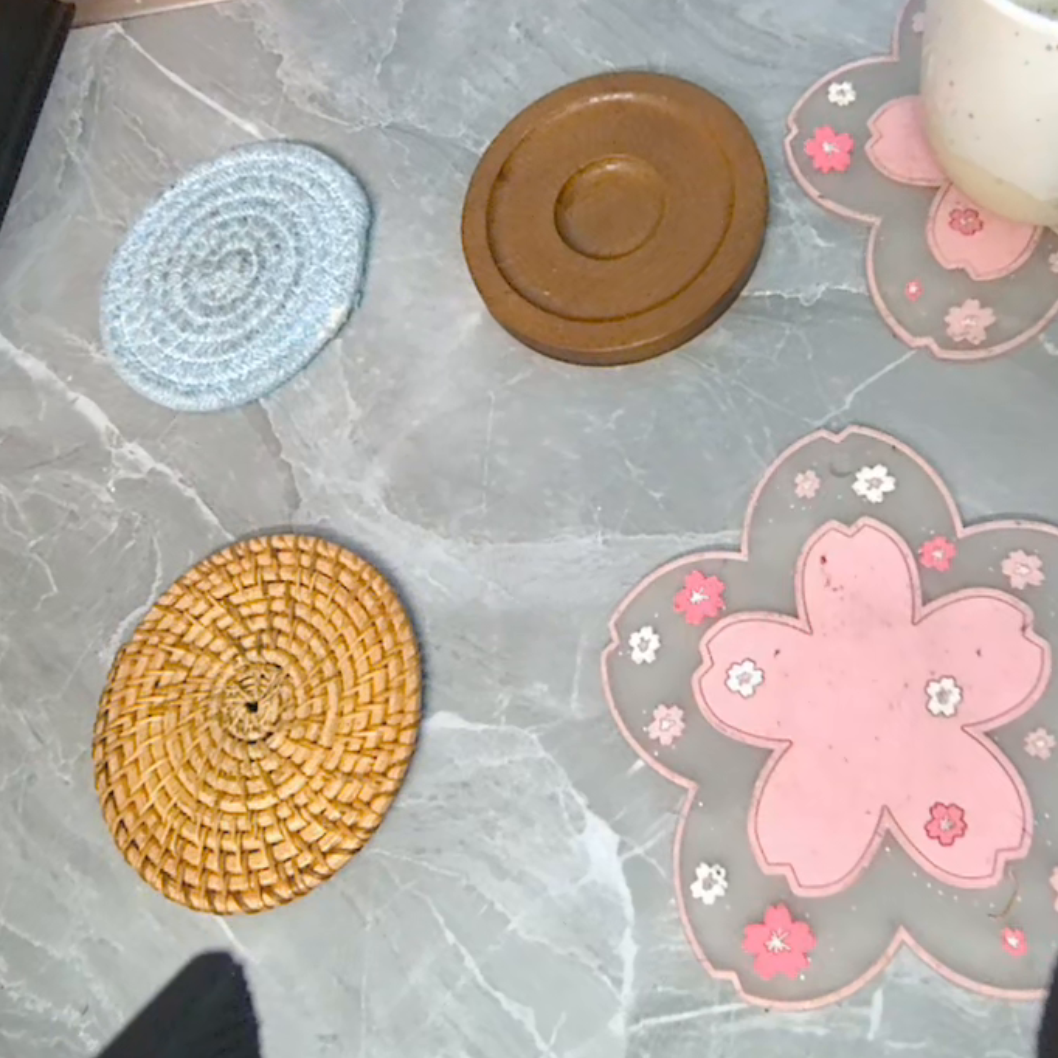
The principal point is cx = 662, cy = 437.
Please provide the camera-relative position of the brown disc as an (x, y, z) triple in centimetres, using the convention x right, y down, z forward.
(-1.2, -6.6, 37.3)

